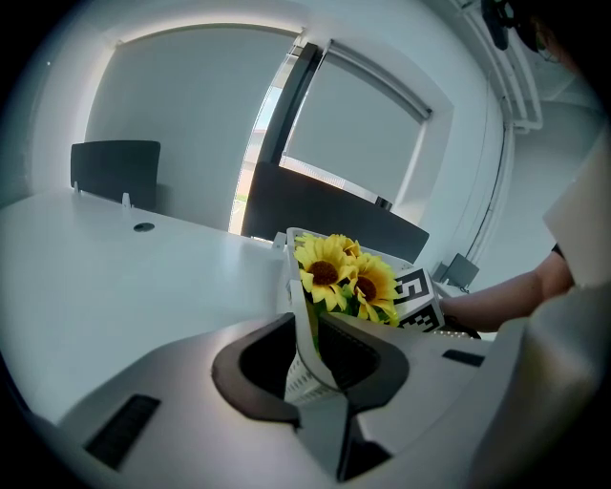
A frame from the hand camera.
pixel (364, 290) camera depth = 149 mm.
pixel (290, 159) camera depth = 611 mm.
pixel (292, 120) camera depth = 552 mm.
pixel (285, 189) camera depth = 401 mm.
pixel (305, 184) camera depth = 402 mm.
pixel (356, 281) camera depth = 143 mm.
